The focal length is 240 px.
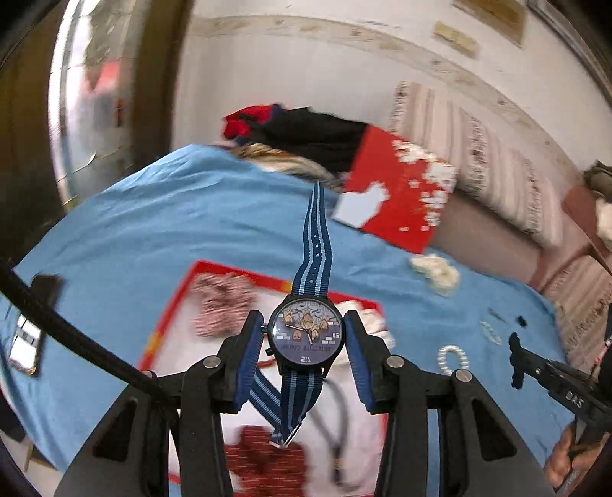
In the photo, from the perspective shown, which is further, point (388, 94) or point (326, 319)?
point (388, 94)

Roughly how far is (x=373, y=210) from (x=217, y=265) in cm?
34.9

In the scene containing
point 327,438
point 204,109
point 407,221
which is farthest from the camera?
point 204,109

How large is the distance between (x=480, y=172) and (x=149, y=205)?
2.531 ft

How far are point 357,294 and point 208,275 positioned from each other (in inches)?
8.69

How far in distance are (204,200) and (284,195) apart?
0.593ft

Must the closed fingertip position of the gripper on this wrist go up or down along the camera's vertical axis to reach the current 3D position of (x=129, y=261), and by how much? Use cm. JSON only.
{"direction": "up", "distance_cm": 2.6}

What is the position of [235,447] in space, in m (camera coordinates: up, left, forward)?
(-0.166, 0.060, 0.146)

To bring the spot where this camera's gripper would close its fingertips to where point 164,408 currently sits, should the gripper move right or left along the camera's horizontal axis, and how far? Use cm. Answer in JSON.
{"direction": "left", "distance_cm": 4.5}

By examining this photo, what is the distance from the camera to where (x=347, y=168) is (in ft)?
2.11

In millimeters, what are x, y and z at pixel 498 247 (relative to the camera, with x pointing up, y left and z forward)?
(25, -589, 536)

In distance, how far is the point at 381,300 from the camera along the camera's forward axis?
0.36 metres

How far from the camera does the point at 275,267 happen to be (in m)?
0.36

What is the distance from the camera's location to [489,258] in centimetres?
55.5

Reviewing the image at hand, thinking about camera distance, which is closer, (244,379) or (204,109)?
(244,379)

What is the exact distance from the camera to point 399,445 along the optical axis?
4.0 cm

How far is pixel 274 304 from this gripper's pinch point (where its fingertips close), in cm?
17.6

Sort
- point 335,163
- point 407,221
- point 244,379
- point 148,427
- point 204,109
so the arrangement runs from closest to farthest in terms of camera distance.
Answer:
point 148,427
point 244,379
point 407,221
point 335,163
point 204,109

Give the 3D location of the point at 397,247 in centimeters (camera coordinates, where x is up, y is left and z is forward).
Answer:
(1.8, -21.0, 50.8)

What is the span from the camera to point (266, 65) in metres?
0.69

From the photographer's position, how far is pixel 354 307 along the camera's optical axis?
0.937 feet

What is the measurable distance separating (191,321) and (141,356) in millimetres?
76

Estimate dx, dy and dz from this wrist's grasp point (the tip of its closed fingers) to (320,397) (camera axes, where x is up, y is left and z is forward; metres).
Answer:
(-0.117, -0.017, 0.088)

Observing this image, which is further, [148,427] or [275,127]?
[275,127]

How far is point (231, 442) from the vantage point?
158 mm

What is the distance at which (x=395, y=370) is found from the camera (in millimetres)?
69

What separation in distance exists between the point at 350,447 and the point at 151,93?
1180 mm
